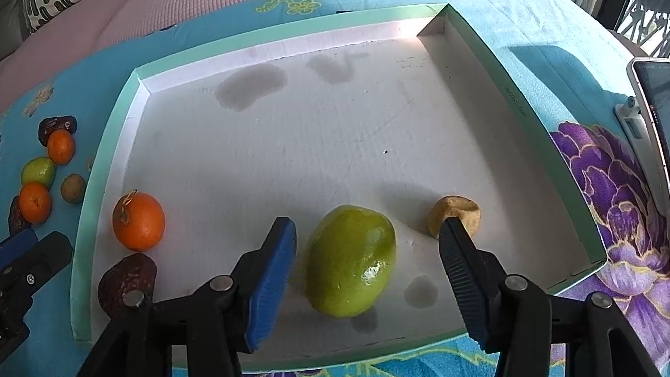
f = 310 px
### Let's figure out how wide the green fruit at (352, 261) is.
about 0.037m

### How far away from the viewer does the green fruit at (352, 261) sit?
about 0.113m

